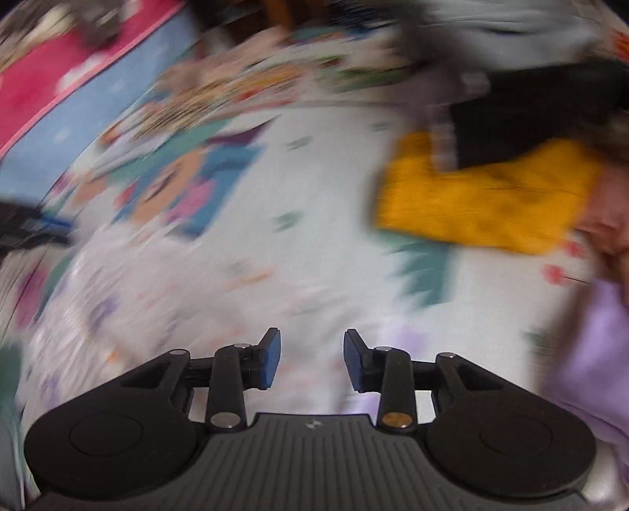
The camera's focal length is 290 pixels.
camera-to-pixel x=433, y=145 minus camera-to-yellow knit at pixel x=483, y=205, in millimetres? -> 44
Need depth of pixel x=364, y=216 from the camera. Report lengths in millimetres. -> 275
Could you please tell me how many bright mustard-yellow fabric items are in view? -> There is one bright mustard-yellow fabric item in view.
Which object has the greater depth, pixel x=252, y=455 or the black garment at pixel x=531, y=113? -> black garment at pixel x=531, y=113
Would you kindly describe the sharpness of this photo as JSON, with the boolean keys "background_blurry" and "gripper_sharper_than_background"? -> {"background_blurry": true, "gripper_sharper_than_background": true}
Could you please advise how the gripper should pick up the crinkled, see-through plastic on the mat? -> Please pinch a raised fold gently and lift slowly, as thin plastic can slip or tear easily.
the depth at pixel x=357, y=26, in millimetres? -> 711
